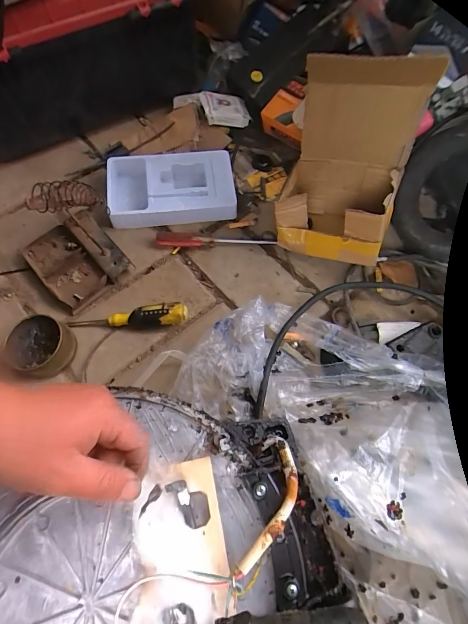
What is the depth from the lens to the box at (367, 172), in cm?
39.2
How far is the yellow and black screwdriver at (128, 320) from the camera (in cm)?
39.6
